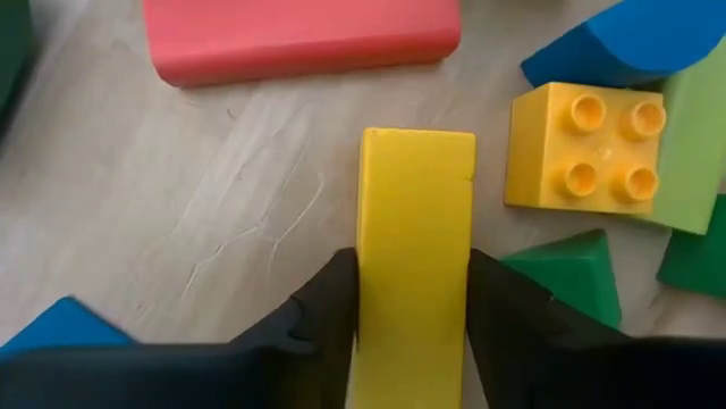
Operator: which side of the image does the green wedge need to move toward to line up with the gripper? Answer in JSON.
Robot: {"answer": "left"}
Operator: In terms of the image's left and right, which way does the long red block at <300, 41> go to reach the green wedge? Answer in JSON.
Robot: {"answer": "right"}
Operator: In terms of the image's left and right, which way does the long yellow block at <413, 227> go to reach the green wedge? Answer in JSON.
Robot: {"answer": "right"}
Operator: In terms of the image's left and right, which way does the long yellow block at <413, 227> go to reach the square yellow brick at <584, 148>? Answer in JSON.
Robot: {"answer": "right"}
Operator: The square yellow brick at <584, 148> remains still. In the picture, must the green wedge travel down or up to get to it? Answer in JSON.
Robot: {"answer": "up"}
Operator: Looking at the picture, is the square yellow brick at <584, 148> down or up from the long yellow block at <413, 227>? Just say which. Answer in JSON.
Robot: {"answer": "up"}
